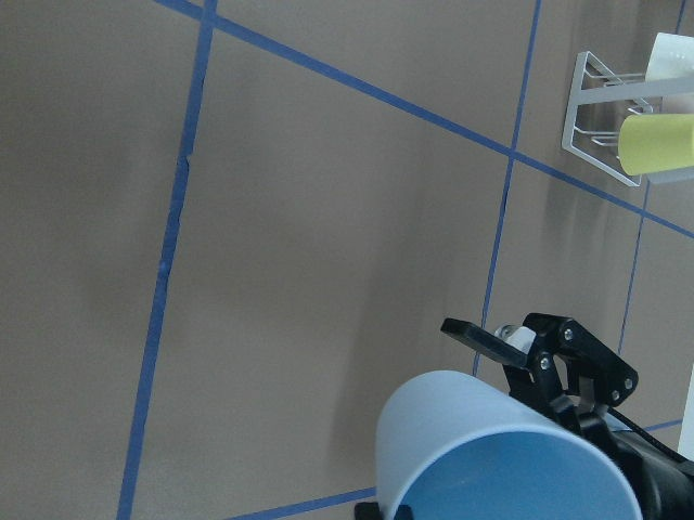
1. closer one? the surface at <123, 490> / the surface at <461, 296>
The surface at <123, 490>
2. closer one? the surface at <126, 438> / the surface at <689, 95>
The surface at <126, 438>
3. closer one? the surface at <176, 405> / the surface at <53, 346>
The surface at <53, 346>
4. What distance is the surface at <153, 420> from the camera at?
About 14.8 in
